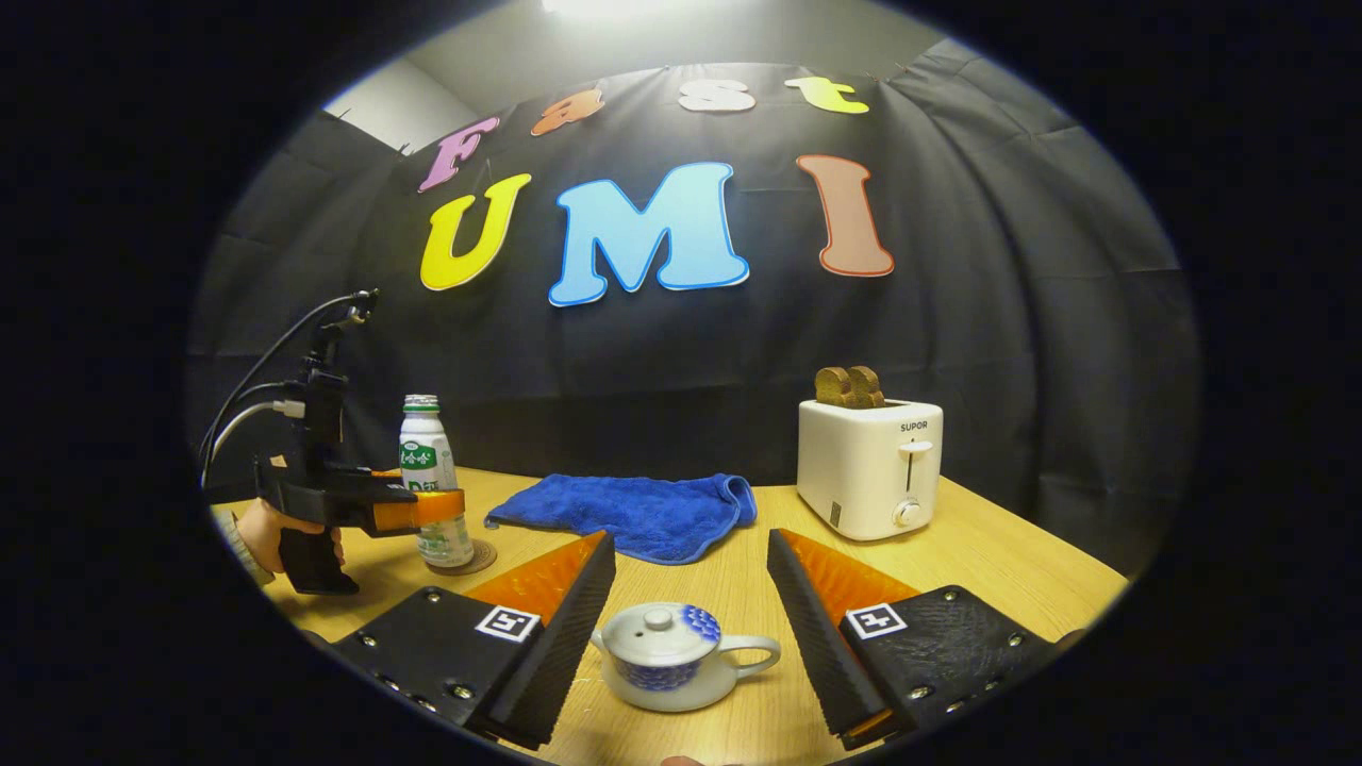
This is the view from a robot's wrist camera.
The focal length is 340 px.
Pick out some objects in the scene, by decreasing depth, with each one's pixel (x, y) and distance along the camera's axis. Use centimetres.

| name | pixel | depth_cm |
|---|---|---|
| yellow letter U | [441, 269] | 60.0 |
| blue letter M | [687, 205] | 52.7 |
| brown letter I | [853, 247] | 51.9 |
| blue towel | [657, 521] | 37.0 |
| white toaster | [869, 473] | 28.2 |

